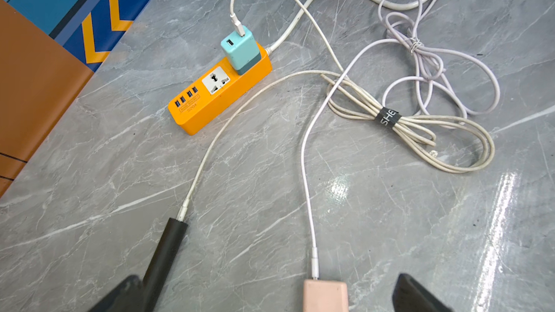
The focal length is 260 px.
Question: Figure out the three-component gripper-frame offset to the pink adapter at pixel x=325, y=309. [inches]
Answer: 2.0in to the right, 5.6in down, 3.2in forward.

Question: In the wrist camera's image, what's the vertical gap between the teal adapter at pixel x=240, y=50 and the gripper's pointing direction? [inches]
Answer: 1.5in up.

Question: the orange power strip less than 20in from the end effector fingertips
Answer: Yes.

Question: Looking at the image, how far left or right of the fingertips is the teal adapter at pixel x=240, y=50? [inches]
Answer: 1.5in to the left.

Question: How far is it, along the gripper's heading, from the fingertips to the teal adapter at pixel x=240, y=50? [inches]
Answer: 11.0in.

